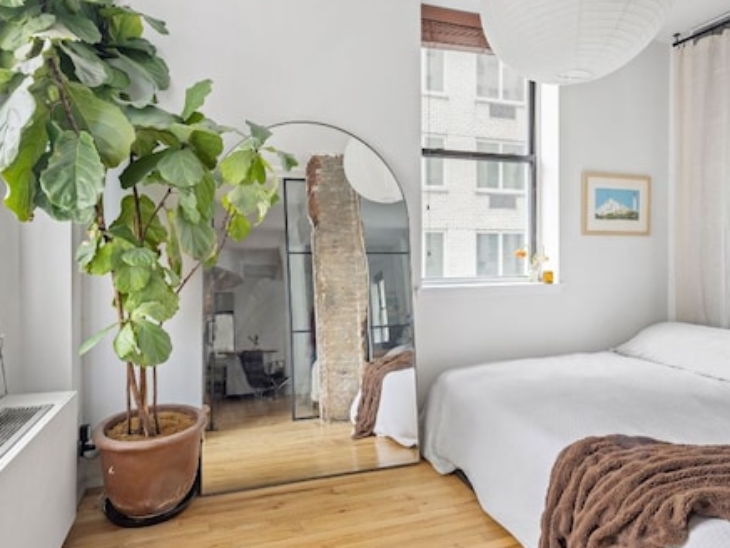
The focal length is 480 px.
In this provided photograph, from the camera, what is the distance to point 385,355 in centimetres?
256

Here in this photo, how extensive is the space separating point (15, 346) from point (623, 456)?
225 cm

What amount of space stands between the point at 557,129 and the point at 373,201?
1.41 metres

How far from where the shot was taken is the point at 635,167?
3.30m

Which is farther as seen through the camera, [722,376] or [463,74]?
[463,74]

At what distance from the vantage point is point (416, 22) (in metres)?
2.69

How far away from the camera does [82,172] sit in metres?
1.44

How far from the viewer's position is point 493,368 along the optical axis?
105 inches

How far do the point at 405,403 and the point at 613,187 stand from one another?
2055 millimetres

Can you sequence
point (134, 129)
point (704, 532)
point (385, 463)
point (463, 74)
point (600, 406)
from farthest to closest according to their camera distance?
point (463, 74), point (385, 463), point (600, 406), point (134, 129), point (704, 532)

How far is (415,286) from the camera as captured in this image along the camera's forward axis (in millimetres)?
2766

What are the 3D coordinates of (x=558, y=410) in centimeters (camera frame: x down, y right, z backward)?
(58, 83, -208)

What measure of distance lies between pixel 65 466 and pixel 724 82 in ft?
13.1

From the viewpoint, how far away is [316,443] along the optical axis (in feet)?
7.98

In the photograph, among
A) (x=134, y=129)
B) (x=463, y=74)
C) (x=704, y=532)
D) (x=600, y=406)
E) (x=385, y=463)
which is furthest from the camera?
(x=463, y=74)

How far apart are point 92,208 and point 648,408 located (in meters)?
2.27

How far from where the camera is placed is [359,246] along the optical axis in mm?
2539

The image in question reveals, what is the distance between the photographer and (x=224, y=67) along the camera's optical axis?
2389 millimetres

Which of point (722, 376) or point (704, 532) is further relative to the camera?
point (722, 376)

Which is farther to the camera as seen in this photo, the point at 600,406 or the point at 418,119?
the point at 418,119

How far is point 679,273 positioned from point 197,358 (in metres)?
3.15

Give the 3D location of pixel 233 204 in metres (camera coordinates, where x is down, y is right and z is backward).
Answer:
(-0.30, -0.57, -2.07)

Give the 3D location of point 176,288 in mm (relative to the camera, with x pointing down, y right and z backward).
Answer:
(60, -843, -2172)
